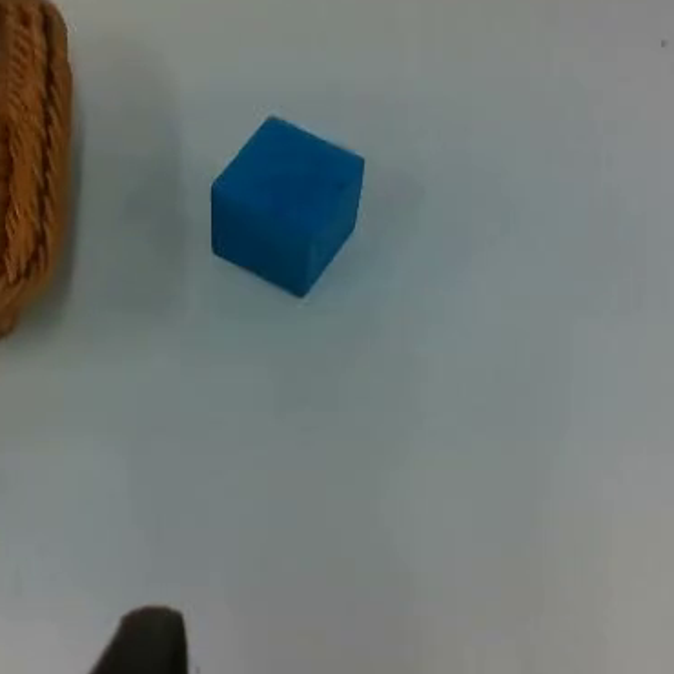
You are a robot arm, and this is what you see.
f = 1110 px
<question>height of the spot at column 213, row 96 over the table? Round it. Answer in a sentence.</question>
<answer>Its height is 0 cm.</answer>
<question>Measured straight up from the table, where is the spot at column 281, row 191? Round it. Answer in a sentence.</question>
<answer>It's 5 cm up.</answer>
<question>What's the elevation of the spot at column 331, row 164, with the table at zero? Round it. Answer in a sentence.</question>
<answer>Its height is 5 cm.</answer>
